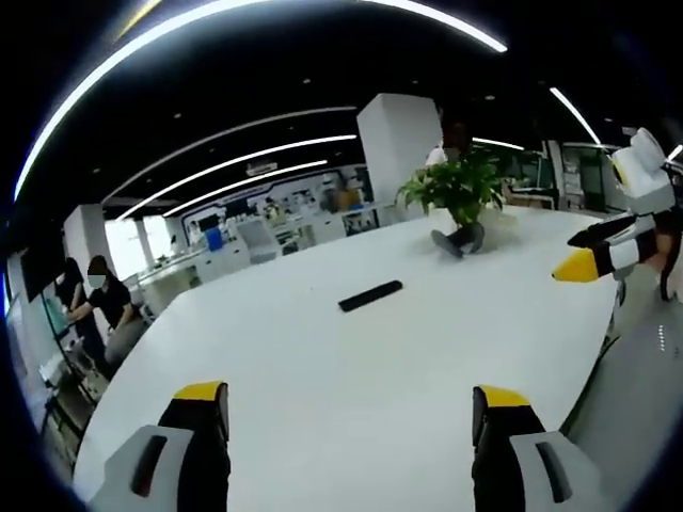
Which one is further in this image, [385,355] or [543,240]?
[543,240]

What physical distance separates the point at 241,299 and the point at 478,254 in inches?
29.31

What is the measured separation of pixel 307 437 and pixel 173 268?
3095mm

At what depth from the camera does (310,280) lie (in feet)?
2.257

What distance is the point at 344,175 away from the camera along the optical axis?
15.383ft

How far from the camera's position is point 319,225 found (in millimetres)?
2730

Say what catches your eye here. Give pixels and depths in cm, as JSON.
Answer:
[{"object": "remote control", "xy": [370, 297], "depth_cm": 48.0}]

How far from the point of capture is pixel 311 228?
8.916ft

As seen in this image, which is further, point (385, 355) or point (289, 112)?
point (289, 112)

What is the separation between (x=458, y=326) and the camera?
0.329 metres

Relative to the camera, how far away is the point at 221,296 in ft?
2.415

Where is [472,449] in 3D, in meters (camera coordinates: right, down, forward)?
(0.112, 0.167, 0.143)

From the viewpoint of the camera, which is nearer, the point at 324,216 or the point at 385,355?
the point at 385,355

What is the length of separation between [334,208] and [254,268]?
7.839ft

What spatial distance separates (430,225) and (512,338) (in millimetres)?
882

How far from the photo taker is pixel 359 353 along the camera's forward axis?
1.082 ft

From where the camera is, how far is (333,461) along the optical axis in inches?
6.62

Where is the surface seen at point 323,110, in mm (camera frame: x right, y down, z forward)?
(-491, -2694, 2975)
